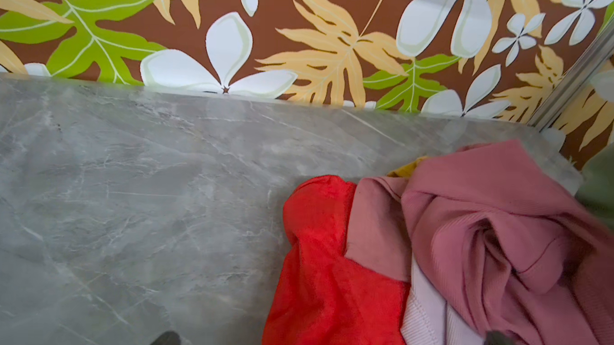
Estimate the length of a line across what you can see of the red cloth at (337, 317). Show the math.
True span: about 10.8 cm
Endpoints: (265, 325), (403, 310)
Apparent span = sqrt((403 - 265)^2 + (325 - 310)^2) = 139 px
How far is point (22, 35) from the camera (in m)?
0.38
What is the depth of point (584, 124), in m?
0.68
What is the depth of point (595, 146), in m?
0.66
